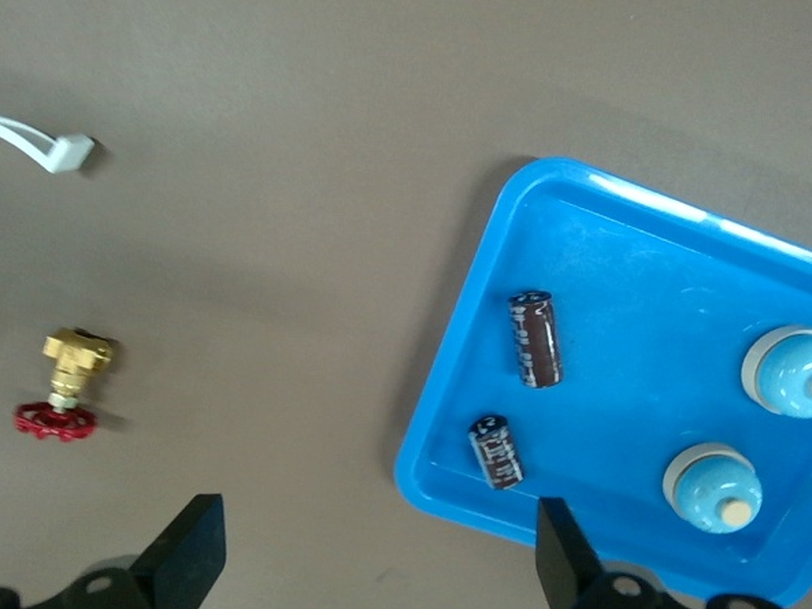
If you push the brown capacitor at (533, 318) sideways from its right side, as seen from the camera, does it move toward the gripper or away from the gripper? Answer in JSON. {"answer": "toward the gripper"}
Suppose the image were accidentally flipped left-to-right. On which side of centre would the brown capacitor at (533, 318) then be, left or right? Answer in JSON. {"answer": "left"}
